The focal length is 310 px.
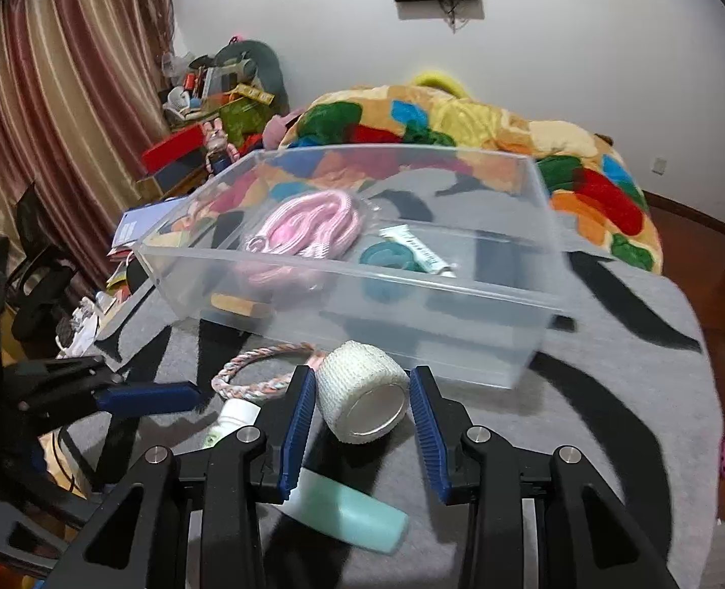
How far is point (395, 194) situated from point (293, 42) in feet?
5.660

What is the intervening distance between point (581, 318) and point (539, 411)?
0.079 metres

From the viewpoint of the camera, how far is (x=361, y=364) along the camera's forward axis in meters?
0.114

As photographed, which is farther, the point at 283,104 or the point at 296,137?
the point at 283,104

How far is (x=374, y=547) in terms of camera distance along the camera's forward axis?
0.097 metres

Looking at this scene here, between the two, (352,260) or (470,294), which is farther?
(352,260)

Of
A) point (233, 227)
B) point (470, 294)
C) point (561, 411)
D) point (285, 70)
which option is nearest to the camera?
point (470, 294)

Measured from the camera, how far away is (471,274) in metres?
0.216

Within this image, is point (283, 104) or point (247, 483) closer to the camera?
point (247, 483)

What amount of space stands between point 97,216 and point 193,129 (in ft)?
2.786

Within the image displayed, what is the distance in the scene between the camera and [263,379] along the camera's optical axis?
6.95 inches

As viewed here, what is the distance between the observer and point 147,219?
0.757 metres

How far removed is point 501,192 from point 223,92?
1792 millimetres

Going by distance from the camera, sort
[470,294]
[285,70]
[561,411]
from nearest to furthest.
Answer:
1. [470,294]
2. [561,411]
3. [285,70]

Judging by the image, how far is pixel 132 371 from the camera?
0.192 metres

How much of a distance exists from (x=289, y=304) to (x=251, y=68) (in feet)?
6.032

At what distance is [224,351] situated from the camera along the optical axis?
196 millimetres

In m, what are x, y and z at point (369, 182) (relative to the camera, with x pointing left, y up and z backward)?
(-0.006, 0.097, -0.257)

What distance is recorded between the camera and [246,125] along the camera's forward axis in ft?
4.677

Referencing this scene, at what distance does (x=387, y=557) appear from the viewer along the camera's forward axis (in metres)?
0.098

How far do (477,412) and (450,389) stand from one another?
20mm

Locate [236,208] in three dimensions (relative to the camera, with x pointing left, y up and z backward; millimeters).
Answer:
(118, 81, -267)

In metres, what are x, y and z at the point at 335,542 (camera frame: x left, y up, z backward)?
(0.012, -0.110, -0.106)
